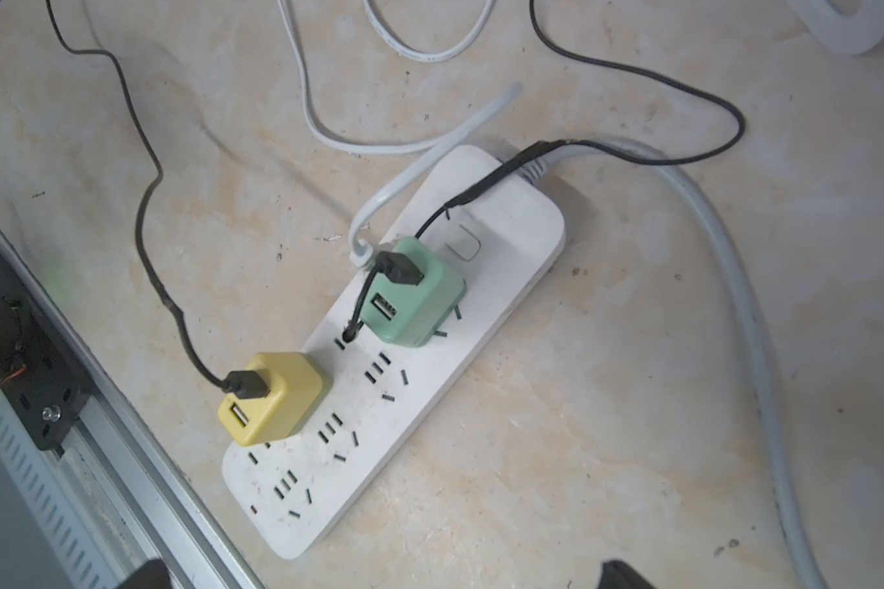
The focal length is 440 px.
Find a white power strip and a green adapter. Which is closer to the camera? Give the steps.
White power strip: pixel (420, 371), depth ≈ 21.8 cm
Green adapter: pixel (418, 297), depth ≈ 17.9 cm
Depths: 17.9 < 21.8
Closer to the camera: green adapter
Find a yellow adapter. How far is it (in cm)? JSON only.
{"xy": [274, 398], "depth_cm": 19.7}
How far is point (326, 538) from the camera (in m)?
0.260
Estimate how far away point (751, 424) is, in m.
0.190
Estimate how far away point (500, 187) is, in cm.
20.8
